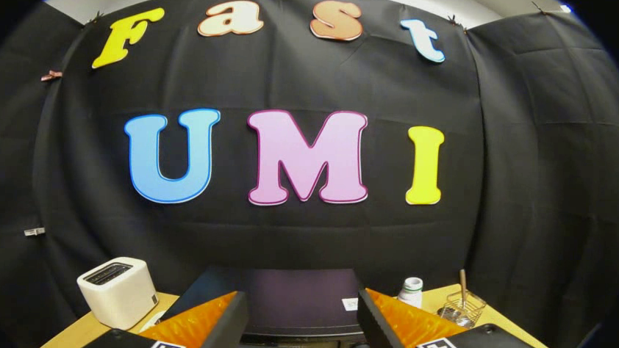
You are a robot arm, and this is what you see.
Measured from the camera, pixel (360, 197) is 73.4 cm away.
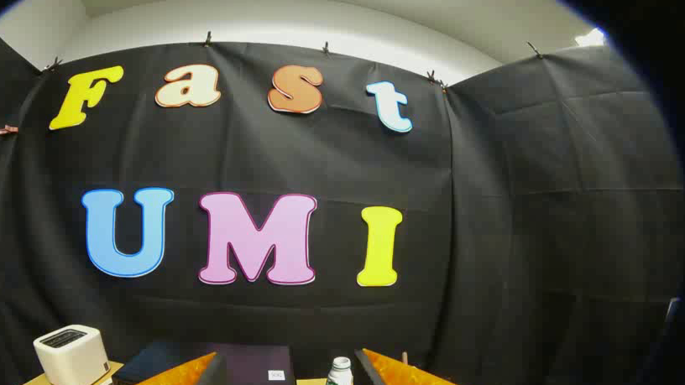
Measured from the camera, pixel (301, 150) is 92.0 cm away.
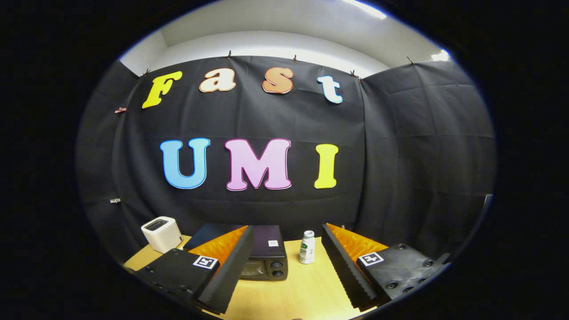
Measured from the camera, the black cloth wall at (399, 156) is 83.6 cm away.
